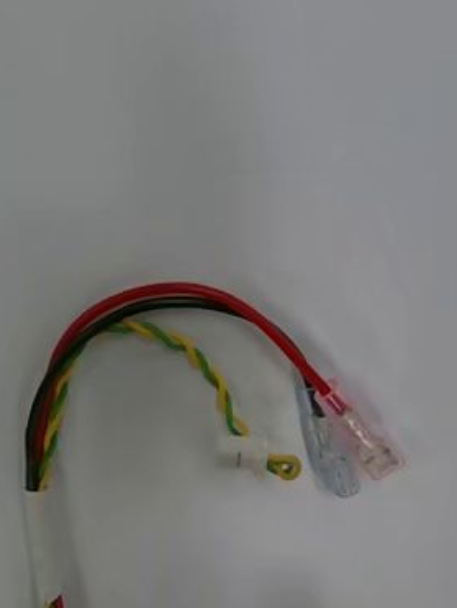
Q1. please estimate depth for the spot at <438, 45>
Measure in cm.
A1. 10.5 cm

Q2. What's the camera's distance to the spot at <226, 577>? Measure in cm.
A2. 13.1 cm

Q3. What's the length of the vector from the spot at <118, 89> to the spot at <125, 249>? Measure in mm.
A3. 26 mm

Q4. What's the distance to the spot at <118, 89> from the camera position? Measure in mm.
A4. 101 mm

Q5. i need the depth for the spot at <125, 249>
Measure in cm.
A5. 10.9 cm

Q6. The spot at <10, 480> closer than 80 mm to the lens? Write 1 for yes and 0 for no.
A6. 0

